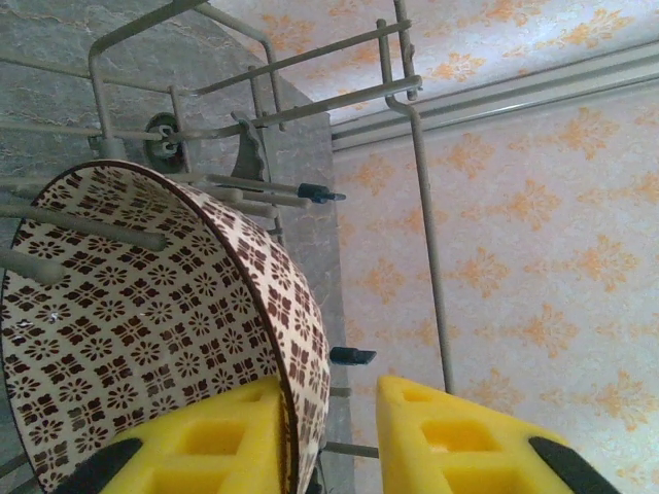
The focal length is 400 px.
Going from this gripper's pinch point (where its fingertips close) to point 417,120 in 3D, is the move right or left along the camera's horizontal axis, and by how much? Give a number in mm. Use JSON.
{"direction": "right", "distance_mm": 37}

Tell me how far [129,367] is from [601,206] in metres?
0.464

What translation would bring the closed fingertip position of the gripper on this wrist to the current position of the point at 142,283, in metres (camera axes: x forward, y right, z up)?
(0.059, -0.073, 0.020)

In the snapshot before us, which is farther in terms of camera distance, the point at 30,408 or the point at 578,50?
the point at 578,50

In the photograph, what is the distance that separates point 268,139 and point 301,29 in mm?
184

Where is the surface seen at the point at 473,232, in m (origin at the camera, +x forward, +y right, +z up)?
(0.482, 0.167, 0.014)

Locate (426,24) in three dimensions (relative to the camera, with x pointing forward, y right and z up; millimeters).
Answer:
(349, 81, 192)

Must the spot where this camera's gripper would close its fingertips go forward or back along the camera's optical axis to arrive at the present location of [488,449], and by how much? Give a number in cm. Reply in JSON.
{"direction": "back", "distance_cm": 2.6}

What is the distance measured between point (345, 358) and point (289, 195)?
0.283ft

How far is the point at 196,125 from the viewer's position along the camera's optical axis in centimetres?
28.7

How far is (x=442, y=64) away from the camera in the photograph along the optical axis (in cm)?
41.3

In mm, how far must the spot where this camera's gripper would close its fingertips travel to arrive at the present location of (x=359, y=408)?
473

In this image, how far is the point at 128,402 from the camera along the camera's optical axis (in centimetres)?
15.1

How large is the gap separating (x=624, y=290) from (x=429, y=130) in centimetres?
27.7

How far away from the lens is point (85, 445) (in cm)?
14.1

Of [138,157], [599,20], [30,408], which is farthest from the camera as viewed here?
[599,20]

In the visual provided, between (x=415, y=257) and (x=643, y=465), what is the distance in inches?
12.20

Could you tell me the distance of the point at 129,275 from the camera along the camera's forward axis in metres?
0.149

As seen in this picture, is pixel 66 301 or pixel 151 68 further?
pixel 151 68

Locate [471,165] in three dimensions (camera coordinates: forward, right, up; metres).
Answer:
(0.488, 0.167, 0.095)

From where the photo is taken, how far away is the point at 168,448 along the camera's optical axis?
63 mm

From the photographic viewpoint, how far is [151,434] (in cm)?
6.5

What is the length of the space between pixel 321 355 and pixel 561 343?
424 millimetres

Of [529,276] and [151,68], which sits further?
[529,276]

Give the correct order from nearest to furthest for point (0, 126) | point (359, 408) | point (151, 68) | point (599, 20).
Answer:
point (0, 126) < point (151, 68) < point (599, 20) < point (359, 408)

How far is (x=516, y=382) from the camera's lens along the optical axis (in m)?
0.452

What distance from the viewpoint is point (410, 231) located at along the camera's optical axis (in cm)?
51.6
